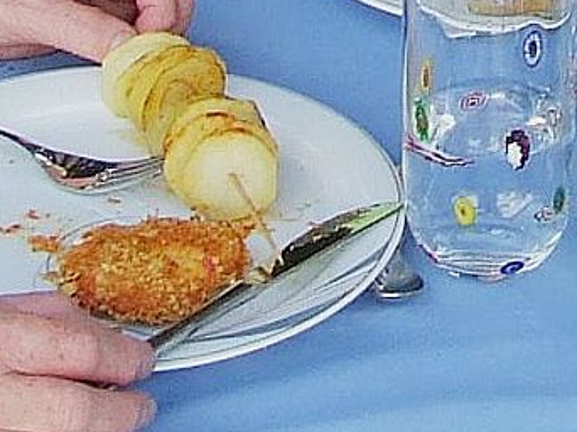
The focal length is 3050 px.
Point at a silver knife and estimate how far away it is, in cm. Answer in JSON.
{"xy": [284, 267], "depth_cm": 122.4}
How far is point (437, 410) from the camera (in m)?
1.168
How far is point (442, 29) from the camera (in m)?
1.235
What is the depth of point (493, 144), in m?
1.270
